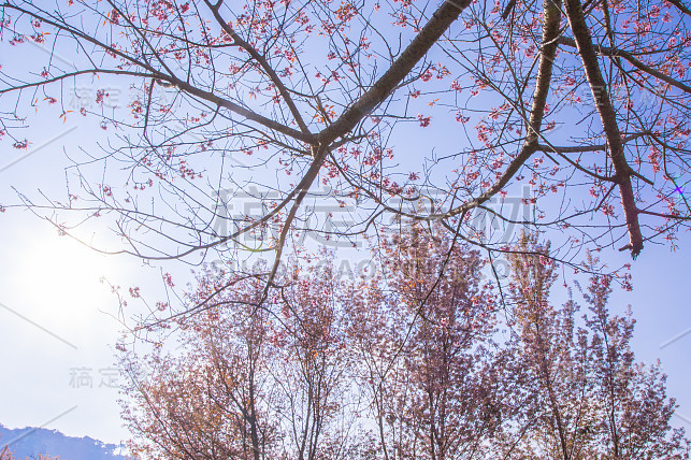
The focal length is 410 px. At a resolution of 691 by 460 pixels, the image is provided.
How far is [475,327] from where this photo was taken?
8.63 metres

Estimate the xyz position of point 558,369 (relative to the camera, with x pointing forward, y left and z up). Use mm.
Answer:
(9852, -5293, -3468)

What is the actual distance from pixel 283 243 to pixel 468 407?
686 centimetres

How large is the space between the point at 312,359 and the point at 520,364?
5.04 metres

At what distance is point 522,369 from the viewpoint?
30.6 ft

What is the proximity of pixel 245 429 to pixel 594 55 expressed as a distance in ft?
28.9

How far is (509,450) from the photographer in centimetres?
808

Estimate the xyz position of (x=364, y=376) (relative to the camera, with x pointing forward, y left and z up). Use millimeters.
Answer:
(8248, -406, -2977)

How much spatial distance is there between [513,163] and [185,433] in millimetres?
8378

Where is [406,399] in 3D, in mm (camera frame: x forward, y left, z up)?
(8117, -1240, -3401)

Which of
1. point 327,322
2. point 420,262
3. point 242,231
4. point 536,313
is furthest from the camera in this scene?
point 536,313

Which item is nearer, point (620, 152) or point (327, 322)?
point (620, 152)

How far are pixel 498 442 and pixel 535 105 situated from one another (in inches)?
288

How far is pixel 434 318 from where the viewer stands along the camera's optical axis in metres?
8.65

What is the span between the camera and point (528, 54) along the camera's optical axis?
14.6 ft

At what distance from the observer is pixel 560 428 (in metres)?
9.02

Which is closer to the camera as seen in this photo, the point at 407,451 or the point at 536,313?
the point at 407,451

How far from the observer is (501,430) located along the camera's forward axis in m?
8.25

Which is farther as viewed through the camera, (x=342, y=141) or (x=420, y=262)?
(x=420, y=262)

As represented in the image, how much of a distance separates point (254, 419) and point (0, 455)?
74.4ft

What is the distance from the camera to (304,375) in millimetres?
8492

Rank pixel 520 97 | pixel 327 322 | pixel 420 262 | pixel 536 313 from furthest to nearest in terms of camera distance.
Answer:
pixel 536 313 > pixel 327 322 > pixel 420 262 > pixel 520 97

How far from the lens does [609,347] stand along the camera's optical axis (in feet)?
34.0
